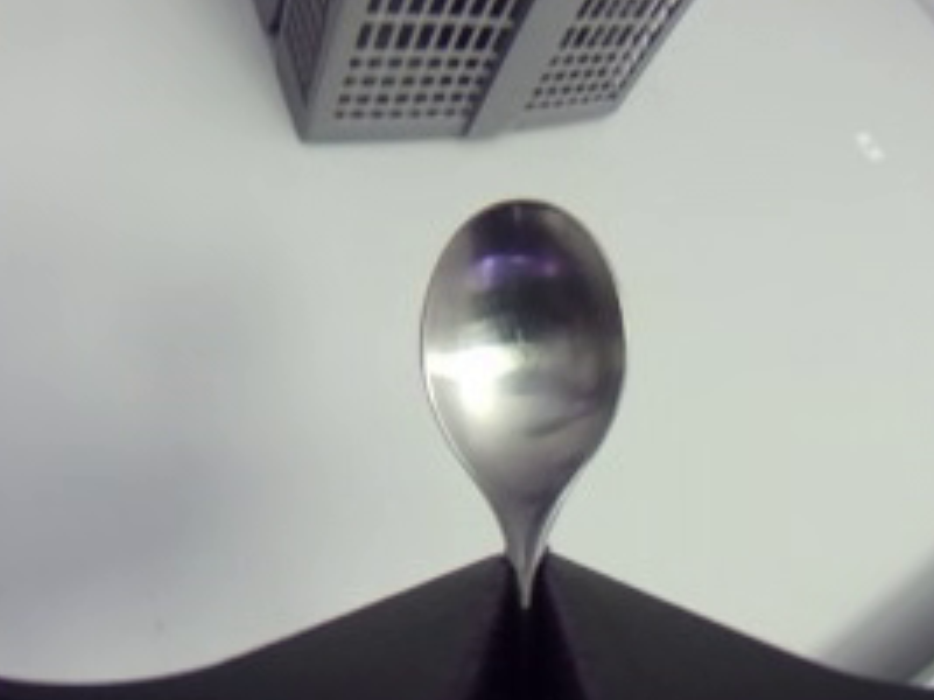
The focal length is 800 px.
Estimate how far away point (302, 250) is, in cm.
25.2
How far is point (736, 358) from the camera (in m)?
0.303
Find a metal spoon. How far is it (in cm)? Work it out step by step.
Pixel: (522, 344)
Endpoints: (432, 404), (617, 404)
Size in the image = 617 - 432 = 185 px
True size ≈ 2.5 cm
Depth = focal length × true size / size in the image = 800 × 2.5 / 185 = 10.8 cm
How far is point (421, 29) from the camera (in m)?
0.244
